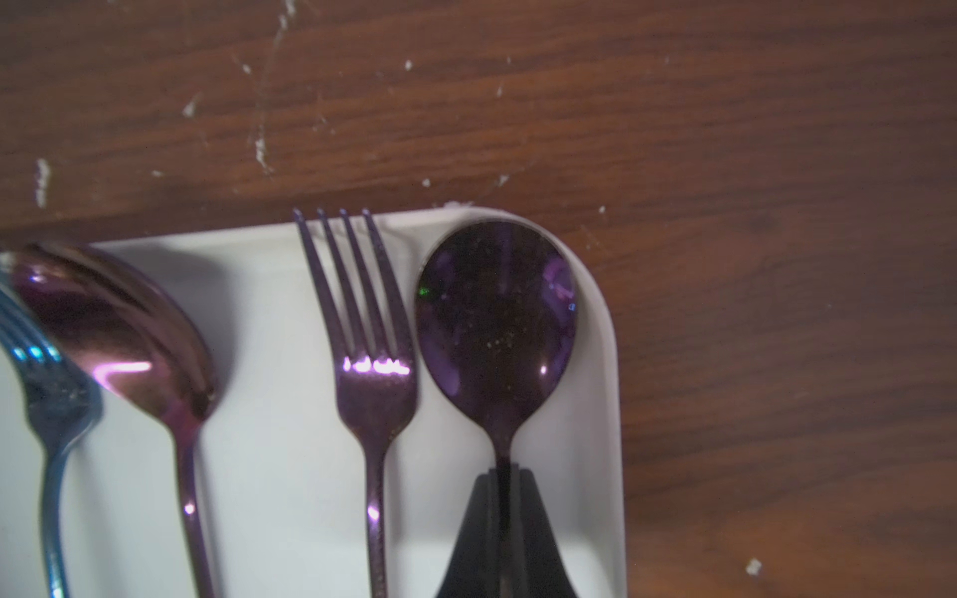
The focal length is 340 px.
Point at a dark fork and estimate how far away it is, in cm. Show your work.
Pixel: (377, 387)
Opposite edges: (336, 404), (417, 388)
Apparent span = √((417 − 336)² + (404 − 388)²) = 83 px
Actual span ≈ 2.3 cm
Depth = focal length × actual span ÷ apparent span = 340 × 2.3 ÷ 83 = 9.4 cm
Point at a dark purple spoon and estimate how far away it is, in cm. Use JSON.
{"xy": [496, 287], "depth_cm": 8.2}
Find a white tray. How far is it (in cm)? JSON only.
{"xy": [280, 457], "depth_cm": 10.5}
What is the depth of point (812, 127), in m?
0.09
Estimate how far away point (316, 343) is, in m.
0.10
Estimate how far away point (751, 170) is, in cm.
8.8
